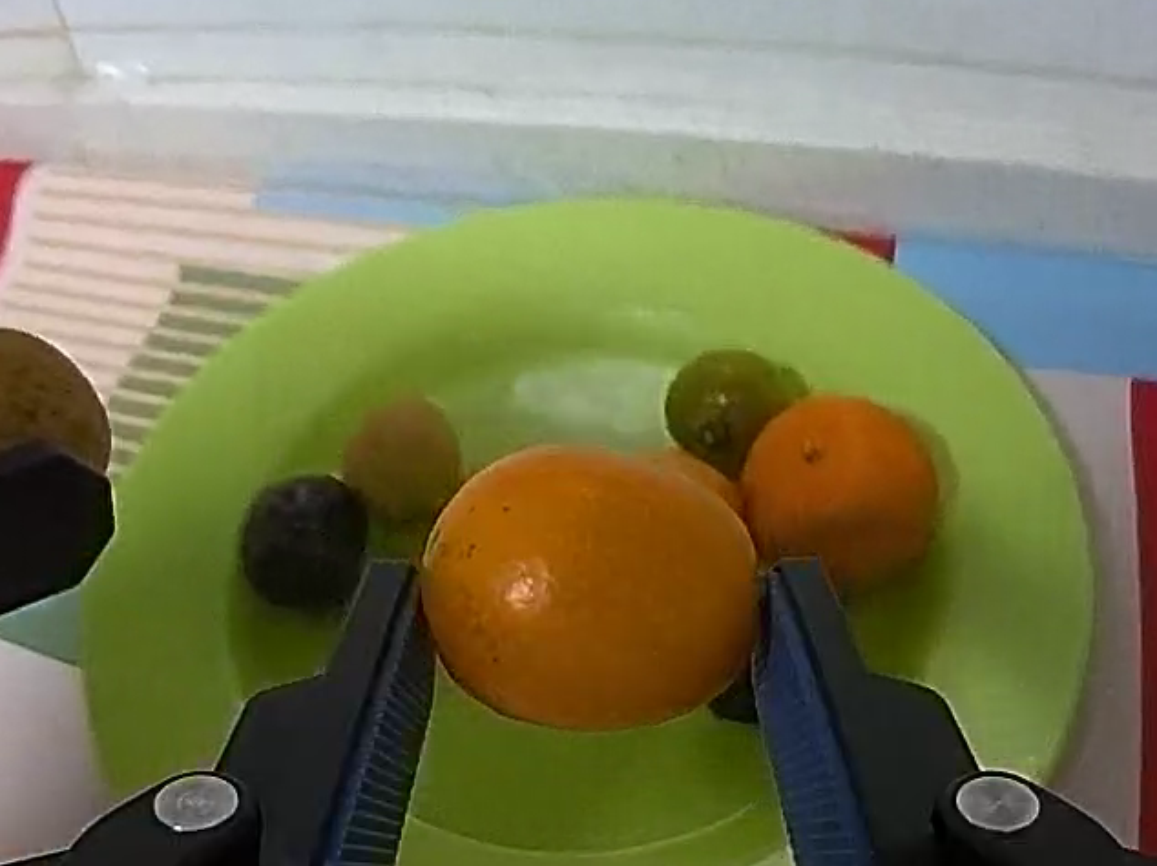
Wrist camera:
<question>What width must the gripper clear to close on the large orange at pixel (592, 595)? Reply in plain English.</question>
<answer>For the large orange at pixel (592, 595), the width is 3.3 centimeters.</answer>
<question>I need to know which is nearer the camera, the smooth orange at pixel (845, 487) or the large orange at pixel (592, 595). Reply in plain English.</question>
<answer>Comparing the smooth orange at pixel (845, 487) and the large orange at pixel (592, 595), the smaller distance from the camera belongs to the large orange.</answer>
